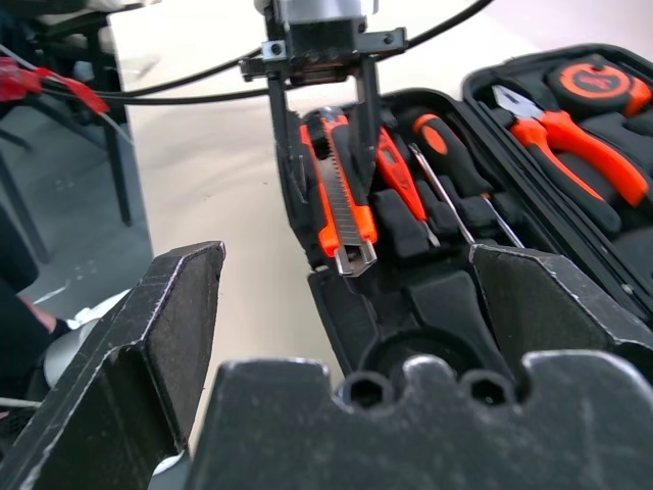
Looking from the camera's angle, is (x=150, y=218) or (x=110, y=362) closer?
(x=110, y=362)

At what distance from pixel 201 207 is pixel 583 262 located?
0.25m

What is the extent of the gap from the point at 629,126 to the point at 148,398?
0.33 metres

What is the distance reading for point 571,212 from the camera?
0.23 meters

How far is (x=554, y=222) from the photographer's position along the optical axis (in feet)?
0.74

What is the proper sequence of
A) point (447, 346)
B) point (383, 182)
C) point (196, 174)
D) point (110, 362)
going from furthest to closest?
1. point (196, 174)
2. point (383, 182)
3. point (447, 346)
4. point (110, 362)

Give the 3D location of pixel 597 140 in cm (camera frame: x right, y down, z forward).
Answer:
(17.7, -6.6, 25.7)

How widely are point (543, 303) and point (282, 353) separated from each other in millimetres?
179

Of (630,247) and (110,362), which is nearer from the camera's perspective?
(110,362)

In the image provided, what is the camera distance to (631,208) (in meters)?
0.24

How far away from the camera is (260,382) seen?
0.05 m

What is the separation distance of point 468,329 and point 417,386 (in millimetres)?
164

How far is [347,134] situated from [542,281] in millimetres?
192

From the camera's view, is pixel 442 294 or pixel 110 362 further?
pixel 442 294

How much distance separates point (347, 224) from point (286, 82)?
0.273 ft

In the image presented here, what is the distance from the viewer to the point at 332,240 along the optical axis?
201 mm

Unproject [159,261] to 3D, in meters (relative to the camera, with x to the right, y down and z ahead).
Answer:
(-0.031, 0.004, 0.077)

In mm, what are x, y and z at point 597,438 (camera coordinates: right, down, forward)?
(30, 21, 44)

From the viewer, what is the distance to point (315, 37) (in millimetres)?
193

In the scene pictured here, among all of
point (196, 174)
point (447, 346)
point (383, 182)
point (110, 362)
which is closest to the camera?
point (110, 362)

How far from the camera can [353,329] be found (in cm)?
20.6

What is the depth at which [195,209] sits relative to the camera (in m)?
0.31

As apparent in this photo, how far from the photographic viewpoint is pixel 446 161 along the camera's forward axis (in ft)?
0.89
